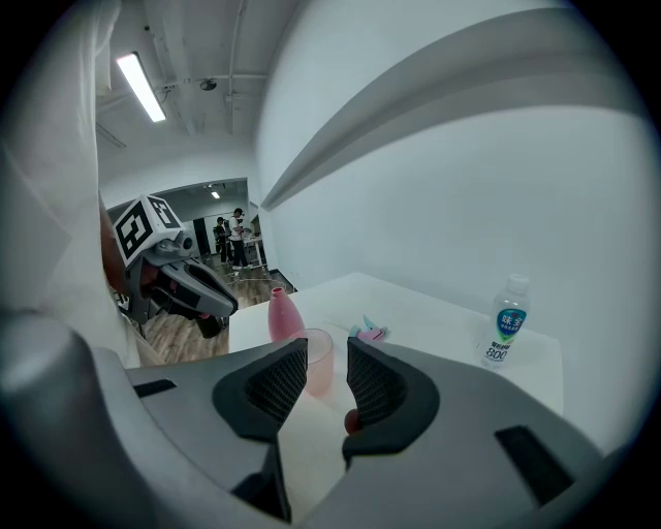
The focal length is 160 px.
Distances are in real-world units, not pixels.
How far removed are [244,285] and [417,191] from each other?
10.766 ft

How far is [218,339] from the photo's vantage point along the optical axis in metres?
1.441

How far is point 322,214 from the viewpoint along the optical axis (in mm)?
1106

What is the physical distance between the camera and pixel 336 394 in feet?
0.727

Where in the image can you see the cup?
[317,356]

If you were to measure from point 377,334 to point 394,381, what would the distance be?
1.008 ft

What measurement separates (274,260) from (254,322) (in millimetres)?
3195

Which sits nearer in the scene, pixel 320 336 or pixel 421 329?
pixel 320 336

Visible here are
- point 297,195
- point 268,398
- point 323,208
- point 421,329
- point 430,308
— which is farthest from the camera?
point 297,195

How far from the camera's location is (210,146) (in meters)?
2.300

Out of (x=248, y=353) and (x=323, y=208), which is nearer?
(x=248, y=353)

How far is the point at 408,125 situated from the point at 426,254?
1.558 ft

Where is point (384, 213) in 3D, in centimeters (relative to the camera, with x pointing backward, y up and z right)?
(-62.6, 21.1, 24.1)

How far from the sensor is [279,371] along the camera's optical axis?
7.3cm

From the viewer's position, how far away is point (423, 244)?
497 millimetres

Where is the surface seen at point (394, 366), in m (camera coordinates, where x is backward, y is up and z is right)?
(-0.067, -0.052, 0.033)

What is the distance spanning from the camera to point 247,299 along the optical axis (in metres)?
2.379

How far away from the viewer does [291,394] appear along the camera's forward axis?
0.082 m
